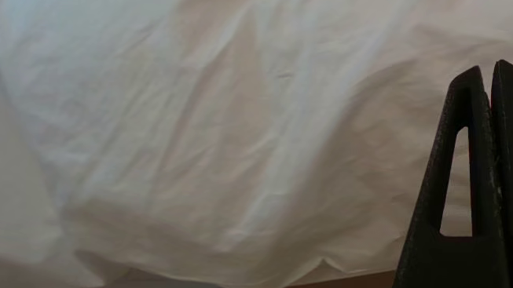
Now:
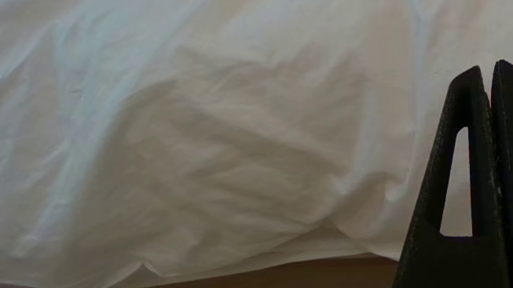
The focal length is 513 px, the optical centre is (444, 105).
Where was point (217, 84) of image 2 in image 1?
[459, 64]
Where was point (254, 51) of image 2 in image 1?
[499, 29]
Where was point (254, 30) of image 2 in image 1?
[496, 7]
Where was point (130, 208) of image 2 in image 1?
[341, 199]
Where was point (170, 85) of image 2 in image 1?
[408, 66]
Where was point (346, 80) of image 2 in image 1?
out of view
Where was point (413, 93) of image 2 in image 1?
out of view
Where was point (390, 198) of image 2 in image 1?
out of view
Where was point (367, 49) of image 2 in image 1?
out of view
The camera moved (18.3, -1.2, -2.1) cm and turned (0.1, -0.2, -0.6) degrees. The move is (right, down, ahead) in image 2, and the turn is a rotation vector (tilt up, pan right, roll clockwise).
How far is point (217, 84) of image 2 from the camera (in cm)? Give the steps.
Same point in image 1: (459, 64)
Lens distortion: small
Without the rotation = (459, 64) rotated by (-0.1, 0.2, 0.6) degrees = (461, 65)
Disparity in x = 461 − 217 = 244 px
Pixels from centre = 461 − 444 = 17 px
Depth = (focal length × move right − pixels from centre × move ahead) / disparity = (513 × 18.3 − 17 × (-2.1)) / 244 = (9387.9 − (-35.7)) / 244 = 9423.6 / 244 = 38.6 cm
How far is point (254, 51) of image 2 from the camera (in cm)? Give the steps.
Same point in image 1: (499, 29)
Lens distortion: small
Without the rotation = (499, 29) rotated by (-0.1, 0.2, 0.6) degrees = (502, 30)
Disparity in x = 502 − 254 = 248 px
Pixels from centre = 502 − 444 = 58 px
Depth = (focal length × move right − pixels from centre × move ahead) / disparity = (513 × 18.3 − 58 × (-2.1)) / 248 = (9387.9 − (-121.8)) / 248 = 9509.7 / 248 = 38.3 cm
